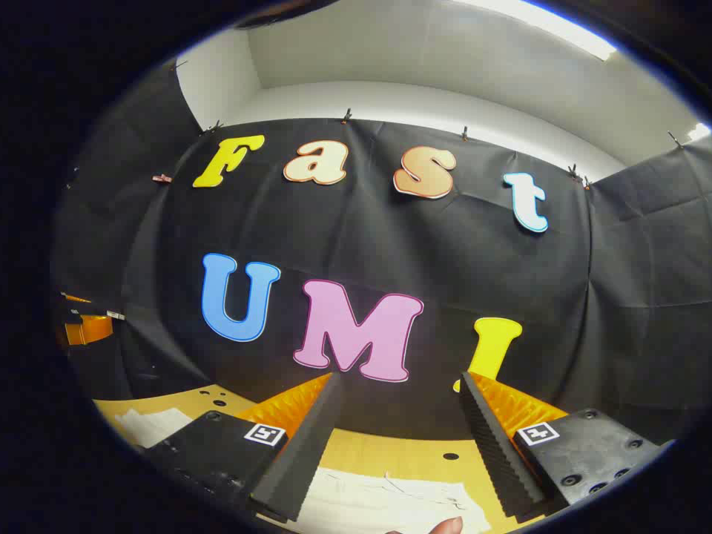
Input: Depth estimate for the spot at (355, 234), please. Round it.
Output: approximately 75 cm
Input: How far is the spot at (421, 146) from me, looking through this camera? Round it.
Output: approximately 79 cm
Input: Find the depth of the spot at (409, 298). Round it.
Output: approximately 71 cm
